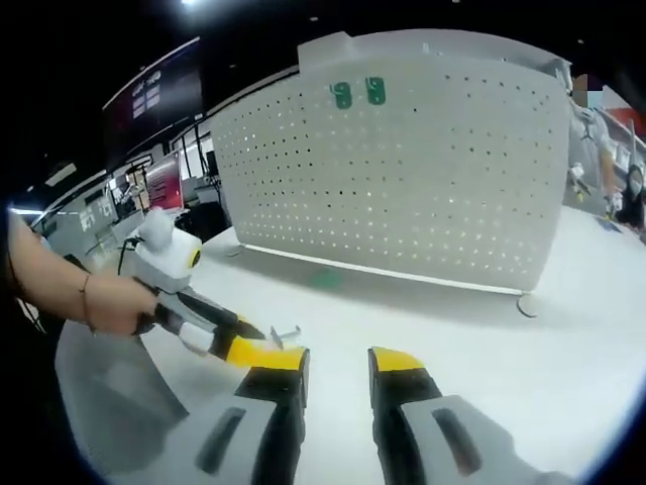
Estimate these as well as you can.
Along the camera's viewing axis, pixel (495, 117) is 7.2 inches out.
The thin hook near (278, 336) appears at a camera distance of 11.0 inches.
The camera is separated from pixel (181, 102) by 17.3 inches.
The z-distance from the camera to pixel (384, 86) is 9.1 inches.
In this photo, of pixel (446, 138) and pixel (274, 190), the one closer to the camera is pixel (446, 138).
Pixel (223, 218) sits 96.8 inches from the camera.
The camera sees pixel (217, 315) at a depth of 8.0 inches.
